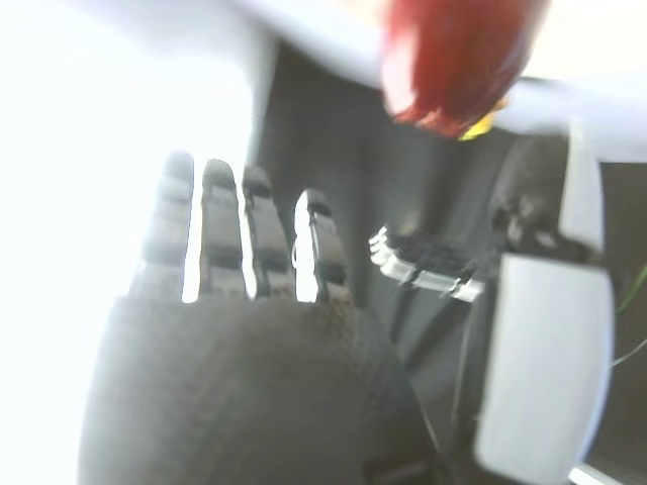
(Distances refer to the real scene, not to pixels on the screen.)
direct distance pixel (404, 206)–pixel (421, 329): 0.387 metres
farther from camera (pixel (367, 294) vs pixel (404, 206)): Pixel (367, 294)
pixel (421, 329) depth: 0.996 metres
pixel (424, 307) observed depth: 0.962 metres
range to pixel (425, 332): 0.998 metres
